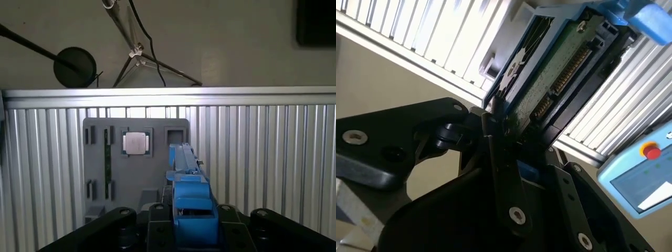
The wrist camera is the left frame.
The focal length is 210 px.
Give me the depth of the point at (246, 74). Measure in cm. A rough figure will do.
about 122 cm
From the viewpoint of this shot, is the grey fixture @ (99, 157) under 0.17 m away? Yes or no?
no
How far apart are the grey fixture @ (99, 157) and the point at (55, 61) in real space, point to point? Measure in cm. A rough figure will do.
about 84 cm
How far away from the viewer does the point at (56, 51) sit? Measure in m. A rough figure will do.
about 1.18 m
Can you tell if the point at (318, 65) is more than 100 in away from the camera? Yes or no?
no
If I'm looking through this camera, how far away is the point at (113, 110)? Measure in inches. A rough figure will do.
about 16 in
